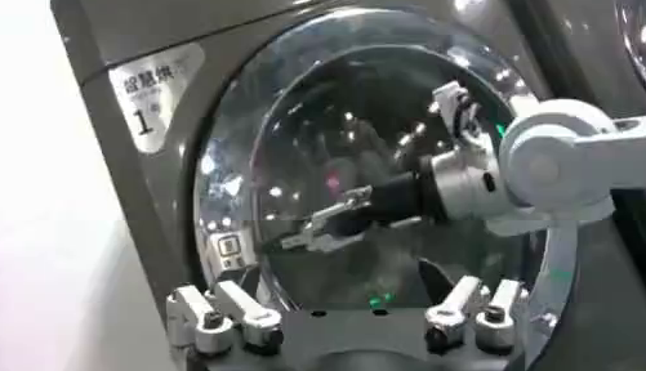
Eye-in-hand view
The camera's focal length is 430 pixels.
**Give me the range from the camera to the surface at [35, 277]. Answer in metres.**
1.213 m.

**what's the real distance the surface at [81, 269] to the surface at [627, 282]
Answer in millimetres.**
1322 mm.

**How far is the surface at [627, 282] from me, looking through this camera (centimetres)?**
69.1 cm.

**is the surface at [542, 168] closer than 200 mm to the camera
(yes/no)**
No.

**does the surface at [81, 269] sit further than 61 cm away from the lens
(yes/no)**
Yes.

